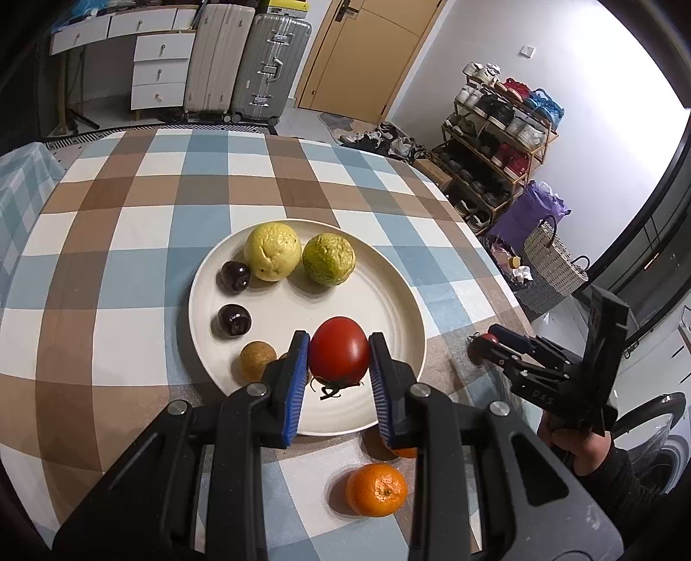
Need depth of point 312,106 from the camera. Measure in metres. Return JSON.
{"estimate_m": 2.074}
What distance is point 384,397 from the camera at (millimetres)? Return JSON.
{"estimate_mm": 82}
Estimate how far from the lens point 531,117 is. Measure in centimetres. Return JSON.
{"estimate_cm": 104.2}
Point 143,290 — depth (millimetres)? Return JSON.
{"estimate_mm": 180}
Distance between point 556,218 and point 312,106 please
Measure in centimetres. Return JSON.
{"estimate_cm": 211.1}
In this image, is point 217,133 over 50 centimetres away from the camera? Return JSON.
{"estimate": false}
